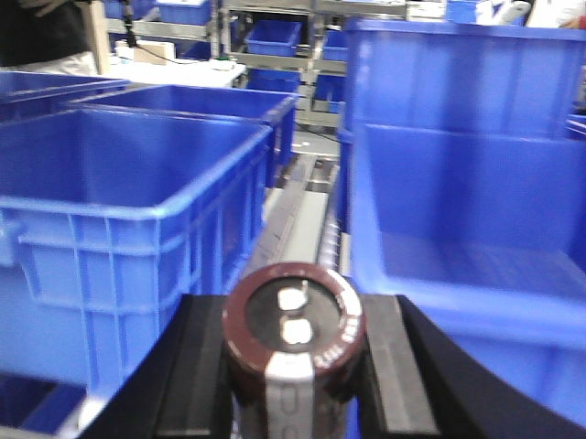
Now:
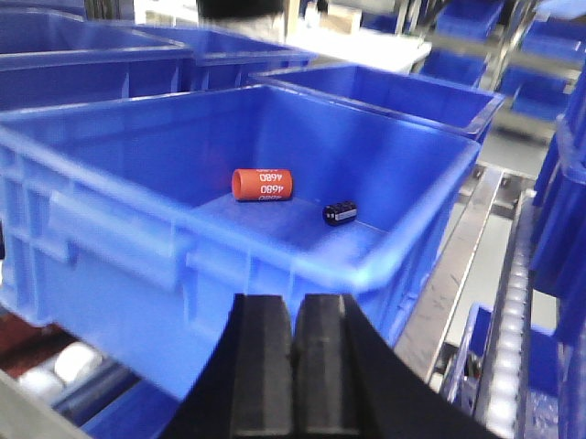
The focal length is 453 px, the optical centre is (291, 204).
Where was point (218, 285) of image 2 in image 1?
[52, 251]
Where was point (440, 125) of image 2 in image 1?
[241, 119]
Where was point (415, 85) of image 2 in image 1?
[225, 94]
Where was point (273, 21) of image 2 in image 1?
[81, 61]
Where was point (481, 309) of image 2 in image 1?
hidden
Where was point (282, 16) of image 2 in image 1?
[90, 55]
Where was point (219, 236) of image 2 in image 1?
[41, 206]
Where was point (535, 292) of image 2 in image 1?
[342, 234]
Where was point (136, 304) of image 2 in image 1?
out of view
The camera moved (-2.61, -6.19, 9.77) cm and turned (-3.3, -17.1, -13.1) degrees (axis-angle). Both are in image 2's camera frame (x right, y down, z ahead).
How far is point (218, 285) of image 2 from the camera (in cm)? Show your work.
Same point in image 1: (52, 251)
Lens distortion: small
Without the rotation = (52, 251) rotated by (3.3, 17.1, 13.1) degrees = (203, 186)
Disparity in y = 186 - 285 = -99 px
Pixels from centre = 186 - 204 = -18 px
Depth = (focal length * move down - pixels from centre * move ahead) / disparity = (453 * (-6.19) - (-18) * 9.77) / (-99) = (-2804.07 - (-175.86)) / (-99) = -2628.21 / (-99) = 26.5 cm
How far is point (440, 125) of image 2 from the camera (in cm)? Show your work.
Same point in image 1: (241, 119)
Lens distortion: small
Without the rotation = (241, 119) rotated by (3.3, 17.1, 13.1) degrees = (401, 96)
Disparity in x = 401 - 440 = -39 px
Pixels from centre = 401 - 291 = 110 px
Depth = (focal length * move right - pixels from centre * move ahead) / disparity = (453 * (-2.61) - 110 * 9.77) / (-39) = (-1182.33 - 1074.7) / (-39) = -2257.03 / (-39) = 57.9 cm
